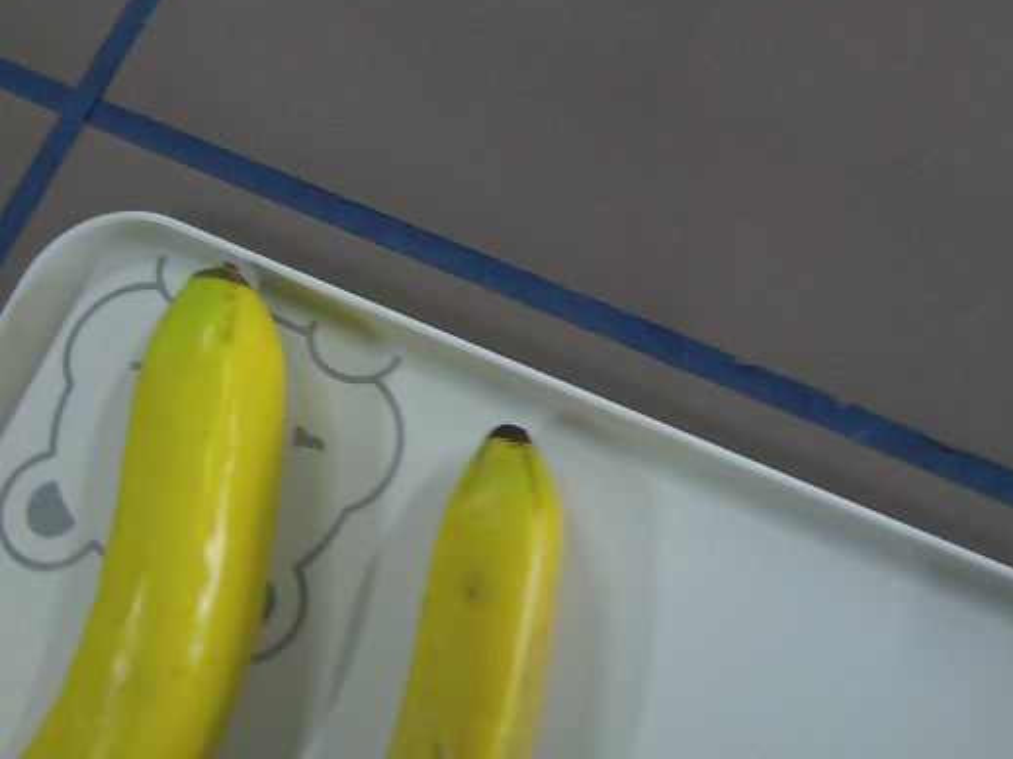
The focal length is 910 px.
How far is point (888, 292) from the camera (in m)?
0.30
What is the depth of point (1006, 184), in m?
0.31
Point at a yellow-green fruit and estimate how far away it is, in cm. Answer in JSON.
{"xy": [163, 656], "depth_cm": 23.4}
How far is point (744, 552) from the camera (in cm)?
27.5
